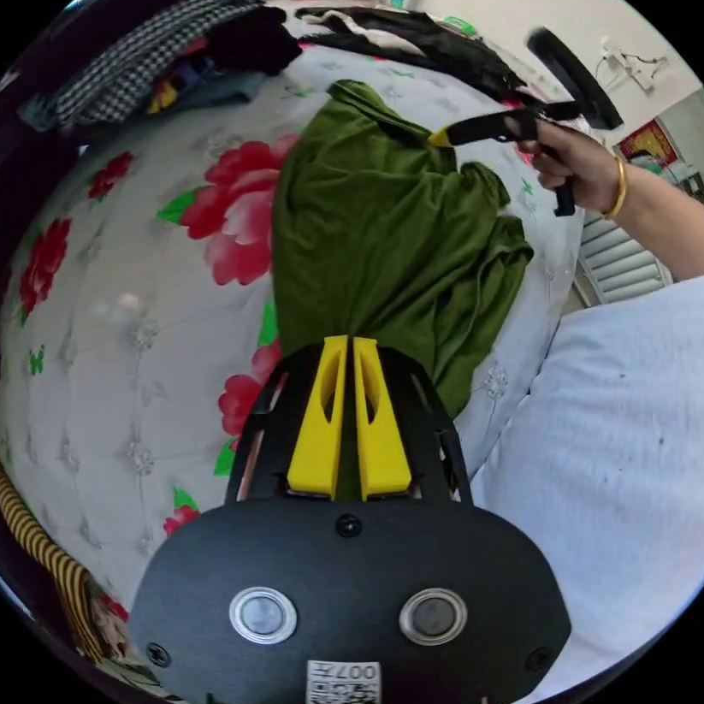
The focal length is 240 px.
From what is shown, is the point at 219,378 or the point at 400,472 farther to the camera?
the point at 219,378

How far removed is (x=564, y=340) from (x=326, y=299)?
0.928 feet

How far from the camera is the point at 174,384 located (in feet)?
0.566

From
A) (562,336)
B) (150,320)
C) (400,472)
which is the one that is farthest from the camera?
(562,336)

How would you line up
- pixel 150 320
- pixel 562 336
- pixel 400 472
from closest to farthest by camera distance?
pixel 400 472
pixel 150 320
pixel 562 336

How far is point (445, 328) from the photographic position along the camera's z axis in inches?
8.56

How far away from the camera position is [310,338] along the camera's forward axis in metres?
0.193

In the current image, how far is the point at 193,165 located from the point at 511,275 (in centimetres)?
38.5

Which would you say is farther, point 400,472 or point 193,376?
point 193,376

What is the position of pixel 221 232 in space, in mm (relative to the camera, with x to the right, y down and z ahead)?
(-122, -110, 188)

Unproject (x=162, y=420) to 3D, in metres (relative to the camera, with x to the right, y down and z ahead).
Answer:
(-0.165, 0.062, 0.168)

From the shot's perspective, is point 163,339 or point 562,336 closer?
point 163,339

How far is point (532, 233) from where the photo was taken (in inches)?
10.19

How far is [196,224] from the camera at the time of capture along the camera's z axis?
0.601 ft

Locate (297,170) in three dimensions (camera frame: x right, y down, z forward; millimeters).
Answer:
(-55, -180, 195)

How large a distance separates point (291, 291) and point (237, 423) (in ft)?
0.386

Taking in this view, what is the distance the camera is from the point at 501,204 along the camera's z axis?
24.9cm

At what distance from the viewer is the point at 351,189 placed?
19.6 cm

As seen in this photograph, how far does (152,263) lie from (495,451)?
0.388 metres

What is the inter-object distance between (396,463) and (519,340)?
241mm

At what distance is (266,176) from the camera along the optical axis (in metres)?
0.198

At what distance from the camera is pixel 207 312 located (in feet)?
0.596

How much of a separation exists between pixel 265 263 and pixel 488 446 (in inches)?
10.90
